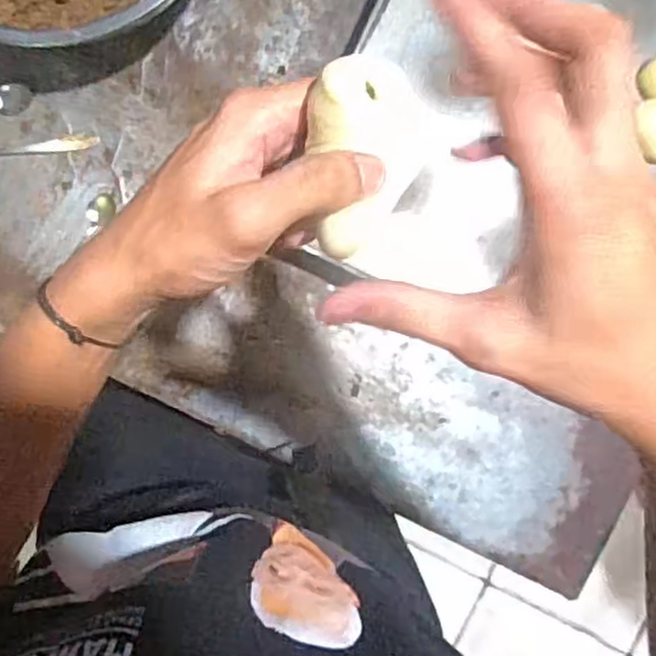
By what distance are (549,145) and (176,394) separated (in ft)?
1.80

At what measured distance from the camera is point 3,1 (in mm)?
662

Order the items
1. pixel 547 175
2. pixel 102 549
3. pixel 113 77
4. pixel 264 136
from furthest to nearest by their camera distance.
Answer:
pixel 113 77, pixel 102 549, pixel 264 136, pixel 547 175

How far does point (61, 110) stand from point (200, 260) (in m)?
0.52

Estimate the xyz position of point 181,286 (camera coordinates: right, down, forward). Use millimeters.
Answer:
(-61, -17, 282)

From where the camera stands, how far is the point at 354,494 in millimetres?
741

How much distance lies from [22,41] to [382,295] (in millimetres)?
491

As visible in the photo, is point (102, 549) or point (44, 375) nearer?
point (44, 375)

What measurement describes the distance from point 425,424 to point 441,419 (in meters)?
0.02

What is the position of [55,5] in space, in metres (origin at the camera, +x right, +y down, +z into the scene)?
(-0.277, -0.328, 0.659)

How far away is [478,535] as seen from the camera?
76.3cm

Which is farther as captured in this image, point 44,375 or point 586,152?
point 44,375

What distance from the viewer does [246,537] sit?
0.41 metres

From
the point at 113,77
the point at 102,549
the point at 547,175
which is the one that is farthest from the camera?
the point at 113,77

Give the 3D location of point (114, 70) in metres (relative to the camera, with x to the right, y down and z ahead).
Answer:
(-0.226, -0.272, 0.700)

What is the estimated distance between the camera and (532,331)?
0.28m

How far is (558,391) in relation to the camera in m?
0.28

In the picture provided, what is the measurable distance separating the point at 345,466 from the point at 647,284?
1.664 feet

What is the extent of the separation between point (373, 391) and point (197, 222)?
19.34 inches

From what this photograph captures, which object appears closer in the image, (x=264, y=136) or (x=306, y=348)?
(x=264, y=136)

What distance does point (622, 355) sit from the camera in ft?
0.89

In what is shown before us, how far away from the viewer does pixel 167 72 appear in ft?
2.33

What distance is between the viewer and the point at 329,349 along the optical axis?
2.409 ft
